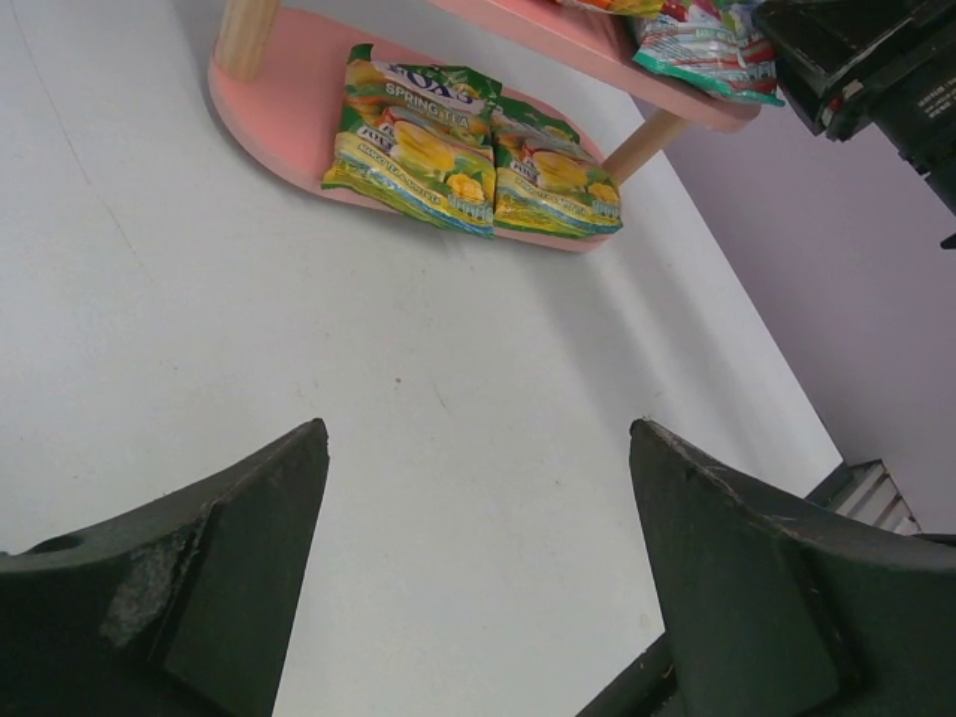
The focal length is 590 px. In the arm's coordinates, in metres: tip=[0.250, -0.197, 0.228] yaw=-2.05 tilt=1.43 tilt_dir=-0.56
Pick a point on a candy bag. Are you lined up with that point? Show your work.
Candy bag: at (413, 141)
Spot straight below the gripper: (268, 573)
Offset right in the image: about 0.034 m
Offset up in the image: about 0.295 m
Image right, in the arm's axes = (cos(yaw), sin(yaw)) = (cos(-2.05), sin(-2.05)) = (-0.461, -0.887)
Image up, in the arm's axes = (-sin(yaw), cos(yaw)) = (0.887, -0.461)
Move = offset right * image right + offset up * image up = 0.034 * (-0.461, -0.887) + 0.295 * (0.887, -0.461) = (0.246, -0.166) m
Target = tip + move = (0.250, -0.197) + (0.246, -0.166) = (0.496, -0.363) m
Length of the move = sqrt(0.246^2 + (-0.166)^2) = 0.297 m
Lined up (within 0.02 m)? 0.297 >= 0.02, so no
